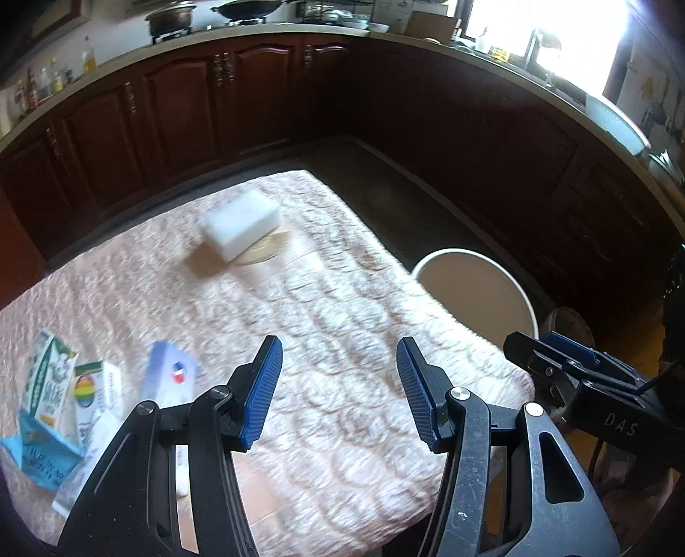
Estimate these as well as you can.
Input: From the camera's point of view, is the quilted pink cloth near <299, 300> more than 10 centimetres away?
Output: yes
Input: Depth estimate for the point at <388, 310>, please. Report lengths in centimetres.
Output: 24.9 centimetres
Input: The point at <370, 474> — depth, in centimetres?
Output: 14.8 centimetres
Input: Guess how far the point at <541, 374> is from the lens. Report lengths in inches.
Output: 4.5 inches
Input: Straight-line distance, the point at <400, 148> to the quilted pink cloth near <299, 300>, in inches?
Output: 52.6 inches
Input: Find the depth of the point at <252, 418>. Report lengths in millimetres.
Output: 71 millimetres
